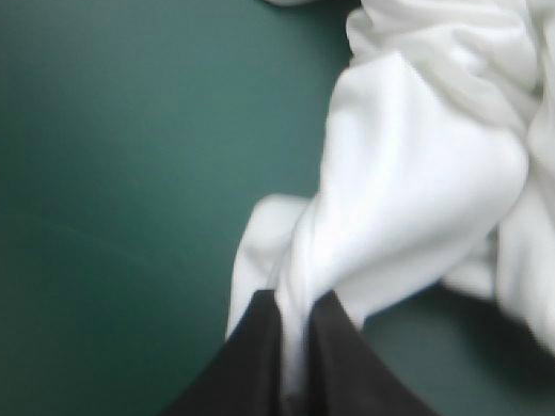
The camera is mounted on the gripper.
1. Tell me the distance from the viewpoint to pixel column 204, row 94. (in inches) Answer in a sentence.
Pixel column 204, row 94 lies at roughly 11.1 in from the camera.
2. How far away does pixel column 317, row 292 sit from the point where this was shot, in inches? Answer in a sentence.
Pixel column 317, row 292 is at a depth of 4.4 in.
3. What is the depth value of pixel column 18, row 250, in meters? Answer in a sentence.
Seen from the camera, pixel column 18, row 250 lies at a depth of 0.258 m.
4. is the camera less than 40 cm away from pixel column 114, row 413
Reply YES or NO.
YES
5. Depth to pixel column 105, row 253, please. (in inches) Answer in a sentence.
The camera is separated from pixel column 105, row 253 by 10.1 in.
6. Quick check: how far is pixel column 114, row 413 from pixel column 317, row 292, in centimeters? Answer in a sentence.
The estimated distance from pixel column 317, row 292 to pixel column 114, row 413 is 16.4 cm.
